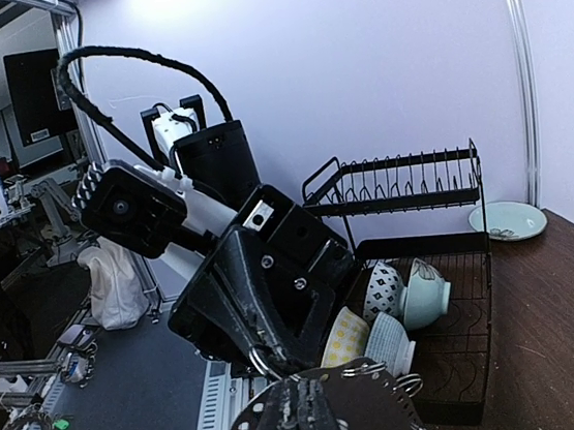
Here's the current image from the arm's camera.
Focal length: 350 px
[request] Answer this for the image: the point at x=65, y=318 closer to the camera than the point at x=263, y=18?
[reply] No.
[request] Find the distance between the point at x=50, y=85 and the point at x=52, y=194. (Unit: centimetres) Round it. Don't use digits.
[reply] Sixty-two centimetres.
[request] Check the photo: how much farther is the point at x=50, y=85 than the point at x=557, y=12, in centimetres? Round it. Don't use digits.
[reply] Seventeen centimetres.
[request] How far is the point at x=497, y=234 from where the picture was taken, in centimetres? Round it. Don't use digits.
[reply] Seventy centimetres.
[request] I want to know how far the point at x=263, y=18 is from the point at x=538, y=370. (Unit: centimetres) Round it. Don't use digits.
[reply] Seventy-eight centimetres.
